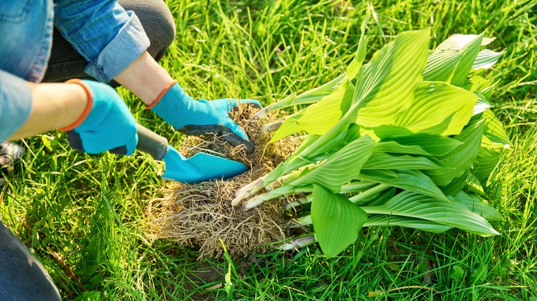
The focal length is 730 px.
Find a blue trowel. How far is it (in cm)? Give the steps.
Pixel: (183, 164)
Edge pixels: (138, 143), (239, 174)
Apparent size = sqrt((239 - 138)^2 + (174 - 143)^2) = 106 px
True size: about 18.2 cm
Distance from the camera = focal length * true size / apparent size = 730 * 18.2 / 106 = 125.3 cm
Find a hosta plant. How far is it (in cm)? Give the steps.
Pixel: (385, 143)
Edge pixels: (160, 226), (490, 94)
Apparent size = sqrt((490 - 160)^2 + (226 - 94)^2) = 355 px
True size: about 56.5 cm
Distance from the camera = focal length * true size / apparent size = 730 * 56.5 / 355 = 116.2 cm
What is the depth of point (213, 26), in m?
1.618
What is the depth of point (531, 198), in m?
1.341
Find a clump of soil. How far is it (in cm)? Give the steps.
Pixel: (215, 197)
Edge pixels: (187, 245), (271, 120)
Apparent size = sqrt((271 - 187)^2 + (245 - 120)^2) = 151 px
True size: about 26.0 cm
Distance from the camera = focal length * true size / apparent size = 730 * 26.0 / 151 = 125.7 cm
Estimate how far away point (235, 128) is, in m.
1.289
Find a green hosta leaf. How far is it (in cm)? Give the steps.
Pixel: (434, 212)
Edge pixels: (362, 207), (498, 233)
Apparent size = sqrt((498 - 362)^2 + (233 - 207)^2) = 138 px
True size: about 22.5 cm
Distance from the camera = focal length * true size / apparent size = 730 * 22.5 / 138 = 119.0 cm
